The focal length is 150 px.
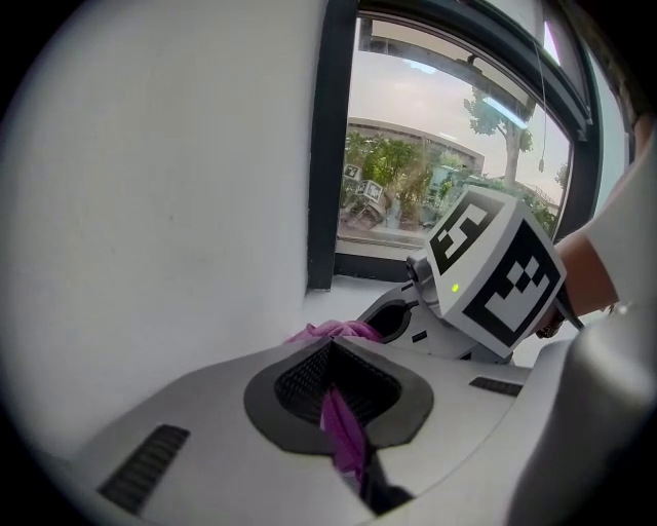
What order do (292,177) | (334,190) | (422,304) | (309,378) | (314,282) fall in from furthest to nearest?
(314,282) > (334,190) > (292,177) > (422,304) > (309,378)

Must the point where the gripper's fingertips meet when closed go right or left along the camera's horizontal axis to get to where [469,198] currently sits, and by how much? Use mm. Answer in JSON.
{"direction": "right", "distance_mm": 84}

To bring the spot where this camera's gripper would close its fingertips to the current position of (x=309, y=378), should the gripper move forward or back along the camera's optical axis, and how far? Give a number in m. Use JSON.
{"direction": "back", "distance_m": 0.035}

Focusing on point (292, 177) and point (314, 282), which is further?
point (314, 282)

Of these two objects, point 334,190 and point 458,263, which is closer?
point 458,263

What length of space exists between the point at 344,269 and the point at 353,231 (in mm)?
111

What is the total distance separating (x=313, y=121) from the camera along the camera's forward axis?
152mm

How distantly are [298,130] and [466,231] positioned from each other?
17.0 centimetres

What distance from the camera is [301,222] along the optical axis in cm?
19.0

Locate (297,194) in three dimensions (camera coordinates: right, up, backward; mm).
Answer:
(-36, 74, -160)

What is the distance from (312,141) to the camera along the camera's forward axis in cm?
16.4

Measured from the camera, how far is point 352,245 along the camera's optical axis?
33.3cm

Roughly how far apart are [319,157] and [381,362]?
214 millimetres

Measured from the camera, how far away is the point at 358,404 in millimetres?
74

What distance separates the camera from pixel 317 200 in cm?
20.2

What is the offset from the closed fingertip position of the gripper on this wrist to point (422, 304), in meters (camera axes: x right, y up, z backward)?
(0.066, 0.019, -0.001)

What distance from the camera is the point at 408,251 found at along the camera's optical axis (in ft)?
1.084

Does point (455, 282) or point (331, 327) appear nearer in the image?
point (455, 282)

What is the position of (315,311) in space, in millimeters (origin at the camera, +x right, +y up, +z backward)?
(-22, -77, -234)

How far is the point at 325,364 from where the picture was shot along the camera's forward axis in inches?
3.67

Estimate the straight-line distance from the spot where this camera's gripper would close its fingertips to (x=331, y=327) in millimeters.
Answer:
35

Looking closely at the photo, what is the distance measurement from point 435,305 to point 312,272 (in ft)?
0.643

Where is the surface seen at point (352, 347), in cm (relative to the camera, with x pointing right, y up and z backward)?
(1.4, -5.3, -8.7)

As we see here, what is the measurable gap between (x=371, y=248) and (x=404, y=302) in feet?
0.674

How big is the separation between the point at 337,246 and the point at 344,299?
114mm

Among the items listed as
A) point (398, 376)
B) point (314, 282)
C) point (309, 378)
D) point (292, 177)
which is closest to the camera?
point (398, 376)

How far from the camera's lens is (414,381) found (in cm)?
5.0
